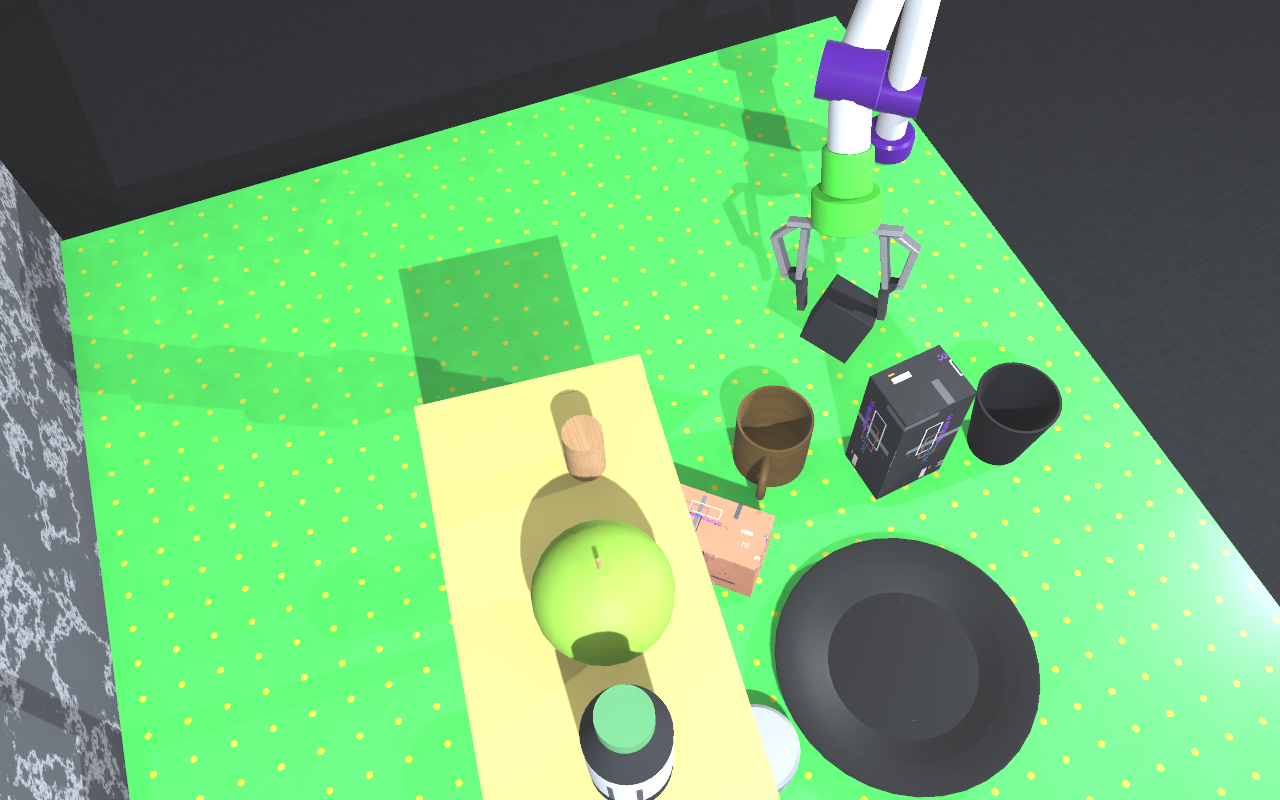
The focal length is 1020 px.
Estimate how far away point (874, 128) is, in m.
1.41
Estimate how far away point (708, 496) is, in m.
1.08
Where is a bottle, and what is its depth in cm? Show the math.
Location: (628, 743)
Edge pixels: (580, 742), (673, 742)
Size in the image = 673 - 580 = 93 px
Physical size ≈ 4.6 cm
Depth = focal length · physical size / size in the image = 1020 · 4.6 / 93 = 50.5 cm
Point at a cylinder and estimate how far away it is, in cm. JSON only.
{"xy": [584, 447], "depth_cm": 63.8}
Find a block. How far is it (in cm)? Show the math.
Location: (841, 319)
Edge pixels: (823, 349), (860, 288)
Size in the image = √((860 - 823)² + (349 - 288)²) = 71 px
Physical size ≈ 7.8 cm
Depth = focal length · physical size / size in the image = 1020 · 7.8 / 71 = 112.1 cm
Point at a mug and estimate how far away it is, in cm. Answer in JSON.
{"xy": [773, 429], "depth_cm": 120.7}
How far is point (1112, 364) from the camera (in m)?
2.00
